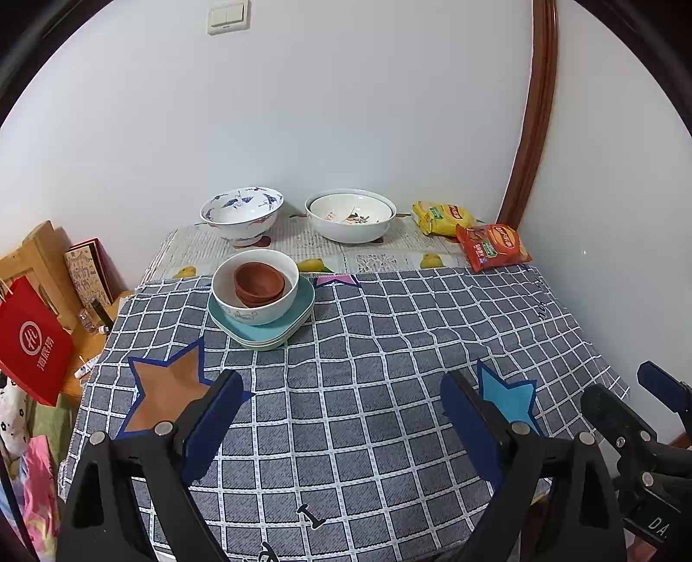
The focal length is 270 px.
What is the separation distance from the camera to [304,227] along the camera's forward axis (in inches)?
23.52

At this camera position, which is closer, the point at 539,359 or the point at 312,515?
the point at 312,515

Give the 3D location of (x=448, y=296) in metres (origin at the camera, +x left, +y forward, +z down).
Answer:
(-0.192, 0.454, -0.008)

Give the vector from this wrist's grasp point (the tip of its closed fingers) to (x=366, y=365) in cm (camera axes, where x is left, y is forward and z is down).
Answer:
(-3.2, 20.4, 4.8)

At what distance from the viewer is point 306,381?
312 millimetres

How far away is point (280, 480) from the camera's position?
0.746 feet

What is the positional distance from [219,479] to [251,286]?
0.262 meters

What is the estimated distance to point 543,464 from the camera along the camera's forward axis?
49mm

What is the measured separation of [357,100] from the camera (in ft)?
1.538

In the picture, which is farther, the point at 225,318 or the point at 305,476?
the point at 225,318

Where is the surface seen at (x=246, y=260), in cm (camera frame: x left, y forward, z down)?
(14.5, 38.3, -6.2)

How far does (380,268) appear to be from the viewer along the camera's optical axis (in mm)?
496

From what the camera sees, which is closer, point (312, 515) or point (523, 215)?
point (312, 515)

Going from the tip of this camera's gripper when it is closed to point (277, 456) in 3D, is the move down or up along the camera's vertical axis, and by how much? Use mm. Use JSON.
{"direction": "down", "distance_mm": 132}

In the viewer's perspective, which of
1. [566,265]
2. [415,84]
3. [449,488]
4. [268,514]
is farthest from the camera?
[566,265]

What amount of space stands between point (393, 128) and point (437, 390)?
567mm

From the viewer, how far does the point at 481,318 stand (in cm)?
41.7

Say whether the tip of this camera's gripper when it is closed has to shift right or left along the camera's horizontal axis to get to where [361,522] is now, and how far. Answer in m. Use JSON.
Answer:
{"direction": "right", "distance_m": 0.020}

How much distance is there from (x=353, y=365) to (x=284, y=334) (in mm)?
96

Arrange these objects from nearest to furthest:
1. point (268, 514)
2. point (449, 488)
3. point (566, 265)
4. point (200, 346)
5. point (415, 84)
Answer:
point (268, 514)
point (449, 488)
point (200, 346)
point (415, 84)
point (566, 265)

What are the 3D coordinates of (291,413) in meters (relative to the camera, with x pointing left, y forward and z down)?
(0.057, 0.282, 0.129)

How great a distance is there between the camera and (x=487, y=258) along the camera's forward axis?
0.496 metres

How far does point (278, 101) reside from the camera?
17.43 inches

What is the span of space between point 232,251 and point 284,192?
0.675 ft

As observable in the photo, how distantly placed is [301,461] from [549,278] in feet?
2.553

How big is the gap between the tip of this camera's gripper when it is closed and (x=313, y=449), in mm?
182

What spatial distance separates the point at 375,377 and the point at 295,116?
0.544 m
